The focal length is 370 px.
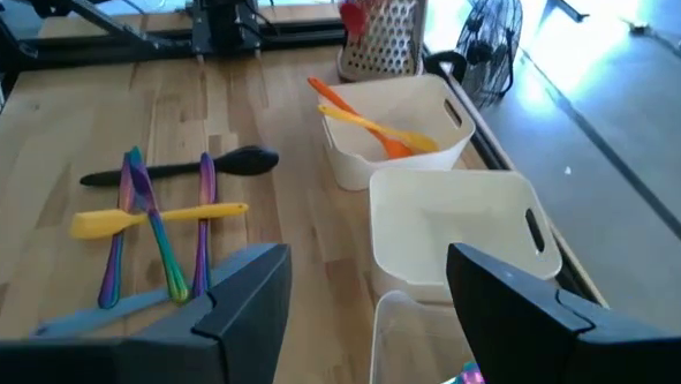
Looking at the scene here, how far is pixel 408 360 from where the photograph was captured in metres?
0.389

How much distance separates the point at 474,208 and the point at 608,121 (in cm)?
209.7

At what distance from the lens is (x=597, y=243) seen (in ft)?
5.074

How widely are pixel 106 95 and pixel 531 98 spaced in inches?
86.68

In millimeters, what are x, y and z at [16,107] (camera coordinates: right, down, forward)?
(-524, -136, 595)

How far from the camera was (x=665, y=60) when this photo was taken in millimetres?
2479

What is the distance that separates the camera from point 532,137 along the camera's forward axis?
6.427ft

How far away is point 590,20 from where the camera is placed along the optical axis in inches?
110.65

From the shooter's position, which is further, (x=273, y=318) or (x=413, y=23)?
(x=413, y=23)

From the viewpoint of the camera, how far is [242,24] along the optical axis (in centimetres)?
70.7

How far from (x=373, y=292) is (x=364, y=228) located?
0.088 metres

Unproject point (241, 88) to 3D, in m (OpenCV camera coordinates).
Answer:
(-0.175, -0.183, 0.657)

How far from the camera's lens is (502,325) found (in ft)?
0.255

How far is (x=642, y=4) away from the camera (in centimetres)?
293.7

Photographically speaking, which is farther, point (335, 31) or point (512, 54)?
point (512, 54)

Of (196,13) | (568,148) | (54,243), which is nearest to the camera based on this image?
(54,243)

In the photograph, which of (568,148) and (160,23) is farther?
(568,148)

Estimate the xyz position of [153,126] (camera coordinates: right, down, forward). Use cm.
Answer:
(-29.5, -10.4, 58.5)

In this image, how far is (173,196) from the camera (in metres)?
0.503

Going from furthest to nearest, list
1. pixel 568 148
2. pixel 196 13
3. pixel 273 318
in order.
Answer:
pixel 568 148 → pixel 196 13 → pixel 273 318

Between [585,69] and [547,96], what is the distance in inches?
18.61

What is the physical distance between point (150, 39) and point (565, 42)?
2.852 metres

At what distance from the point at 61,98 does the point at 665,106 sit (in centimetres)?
286.1
